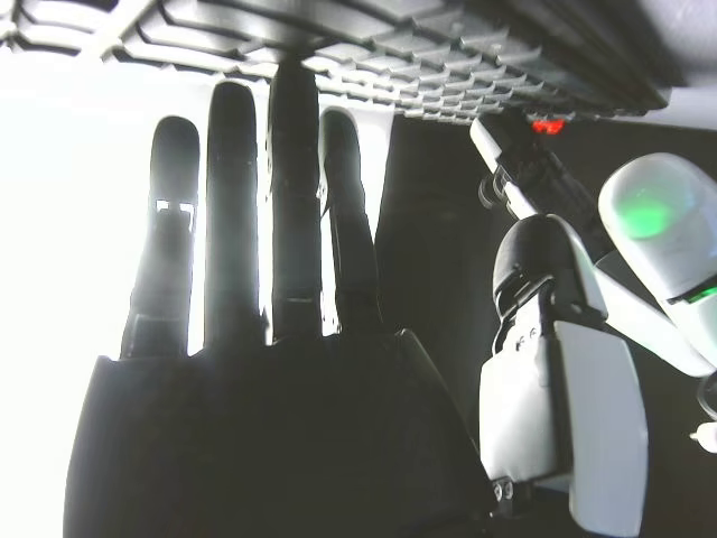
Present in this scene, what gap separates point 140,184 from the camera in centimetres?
32.1

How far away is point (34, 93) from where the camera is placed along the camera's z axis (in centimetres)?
24.7

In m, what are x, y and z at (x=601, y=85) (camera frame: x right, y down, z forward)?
(0.111, -0.094, 0.157)

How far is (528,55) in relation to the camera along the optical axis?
0.11 metres

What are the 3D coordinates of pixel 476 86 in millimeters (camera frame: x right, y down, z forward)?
(54, -94, 162)

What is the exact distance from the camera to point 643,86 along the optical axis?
176 millimetres

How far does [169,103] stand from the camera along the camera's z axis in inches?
12.26

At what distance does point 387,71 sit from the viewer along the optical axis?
13.6 centimetres

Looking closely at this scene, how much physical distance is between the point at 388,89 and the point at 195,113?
9.57 inches

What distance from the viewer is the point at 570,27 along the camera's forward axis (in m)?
0.10

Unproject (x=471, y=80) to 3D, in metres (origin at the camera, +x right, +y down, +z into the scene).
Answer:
(0.047, -0.089, 0.150)

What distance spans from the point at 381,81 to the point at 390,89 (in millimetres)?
17

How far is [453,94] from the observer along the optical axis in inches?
7.02

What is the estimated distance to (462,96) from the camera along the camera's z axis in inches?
7.31
